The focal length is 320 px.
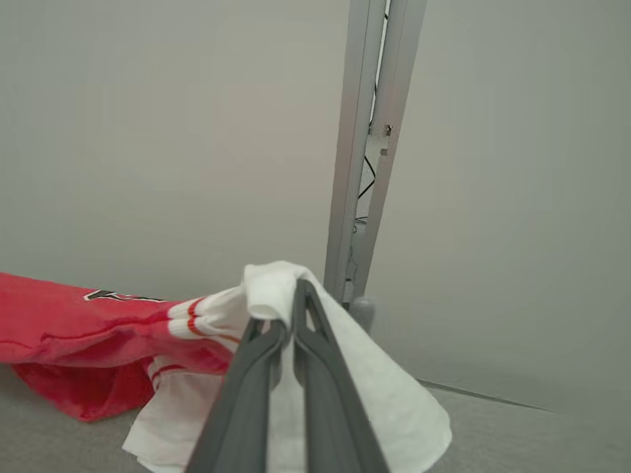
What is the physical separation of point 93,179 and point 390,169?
0.440 metres

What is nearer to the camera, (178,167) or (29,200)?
(178,167)

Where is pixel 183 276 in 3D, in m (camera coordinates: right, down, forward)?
(-0.228, 0.069, 0.540)

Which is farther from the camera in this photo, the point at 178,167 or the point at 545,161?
the point at 178,167

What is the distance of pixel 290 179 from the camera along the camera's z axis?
424mm

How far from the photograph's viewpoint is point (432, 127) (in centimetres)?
37.2

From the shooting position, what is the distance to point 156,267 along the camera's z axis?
54.1 cm

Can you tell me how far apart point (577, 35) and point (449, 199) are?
189 millimetres

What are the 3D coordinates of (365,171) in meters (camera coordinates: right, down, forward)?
(0.060, -0.080, 0.410)

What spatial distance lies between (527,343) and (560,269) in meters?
0.130

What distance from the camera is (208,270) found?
52.2cm

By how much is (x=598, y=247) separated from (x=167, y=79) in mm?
549

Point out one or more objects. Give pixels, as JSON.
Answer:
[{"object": "garment", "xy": [61, 321]}]

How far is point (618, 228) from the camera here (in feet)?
1.265

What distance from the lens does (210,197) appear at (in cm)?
45.5

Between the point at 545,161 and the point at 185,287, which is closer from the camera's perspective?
the point at 545,161

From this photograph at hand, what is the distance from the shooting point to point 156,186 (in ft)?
1.510

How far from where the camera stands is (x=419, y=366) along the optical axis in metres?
0.557
